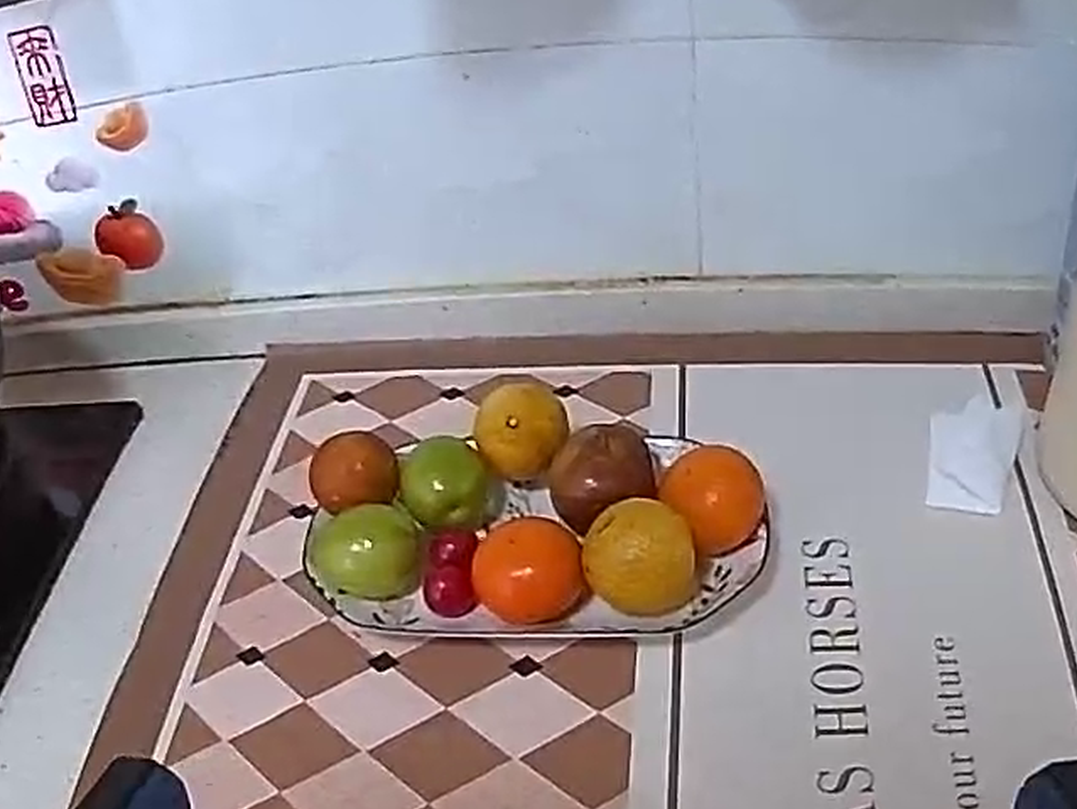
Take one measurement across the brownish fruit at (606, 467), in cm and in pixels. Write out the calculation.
Physical span ≈ 6.4 cm
Endpoints: (549, 496), (648, 446)
Span in the image = √((648 - 549)² + (496 - 446)²) = 111 px
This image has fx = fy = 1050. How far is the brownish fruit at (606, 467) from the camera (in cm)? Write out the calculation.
Distance from the camera = focal length × physical span / span in the image = 1050 × 6.4 / 111 = 60.5 cm
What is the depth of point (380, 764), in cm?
53.0
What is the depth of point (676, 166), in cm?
69.6
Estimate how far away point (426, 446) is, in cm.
62.5
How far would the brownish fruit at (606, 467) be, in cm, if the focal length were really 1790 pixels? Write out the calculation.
Distance from the camera = focal length × physical span / span in the image = 1790 × 6.4 / 111 = 103.2 cm
